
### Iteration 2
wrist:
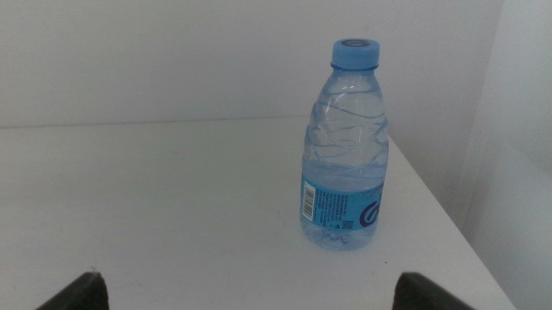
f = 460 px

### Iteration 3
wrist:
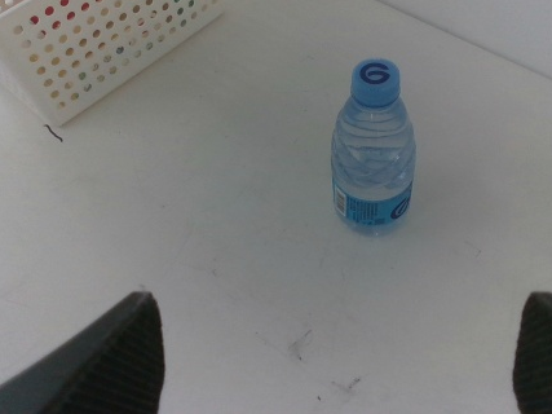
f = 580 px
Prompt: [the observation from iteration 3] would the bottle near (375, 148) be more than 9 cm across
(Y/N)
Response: N

